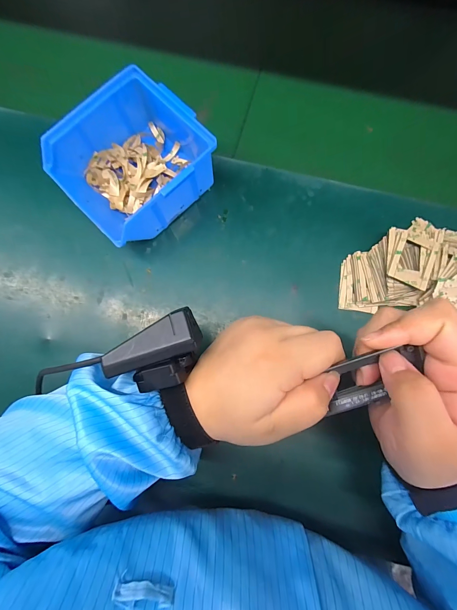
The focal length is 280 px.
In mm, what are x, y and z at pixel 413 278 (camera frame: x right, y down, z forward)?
(181, -26, 276)

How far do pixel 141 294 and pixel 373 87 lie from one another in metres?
0.501

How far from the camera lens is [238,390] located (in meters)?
0.175

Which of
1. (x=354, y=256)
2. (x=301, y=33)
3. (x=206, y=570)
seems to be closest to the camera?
(x=206, y=570)

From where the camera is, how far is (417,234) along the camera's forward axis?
0.288 meters

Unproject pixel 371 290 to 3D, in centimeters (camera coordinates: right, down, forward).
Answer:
(14.5, -1.5, 28.8)

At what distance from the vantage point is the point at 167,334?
19.6 cm

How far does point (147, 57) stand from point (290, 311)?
41.2 centimetres

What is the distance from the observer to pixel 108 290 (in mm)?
305

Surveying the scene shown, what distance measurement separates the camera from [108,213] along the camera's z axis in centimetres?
29.4

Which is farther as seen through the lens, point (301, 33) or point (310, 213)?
point (301, 33)

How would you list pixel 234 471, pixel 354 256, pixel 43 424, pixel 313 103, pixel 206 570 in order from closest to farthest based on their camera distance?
pixel 206 570, pixel 43 424, pixel 234 471, pixel 354 256, pixel 313 103

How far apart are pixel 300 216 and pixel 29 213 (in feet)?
1.000

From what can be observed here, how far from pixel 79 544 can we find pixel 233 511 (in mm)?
109

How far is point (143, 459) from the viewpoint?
19.5 centimetres

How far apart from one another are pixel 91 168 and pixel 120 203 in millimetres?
51

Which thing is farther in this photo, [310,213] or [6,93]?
[6,93]

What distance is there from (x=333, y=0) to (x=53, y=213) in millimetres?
500

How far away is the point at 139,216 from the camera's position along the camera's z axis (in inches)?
10.10

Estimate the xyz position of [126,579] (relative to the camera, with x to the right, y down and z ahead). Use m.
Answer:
(-0.060, 0.159, 0.164)

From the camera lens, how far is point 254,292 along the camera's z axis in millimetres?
297

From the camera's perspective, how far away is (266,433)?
17.2cm

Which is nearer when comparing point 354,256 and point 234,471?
point 234,471
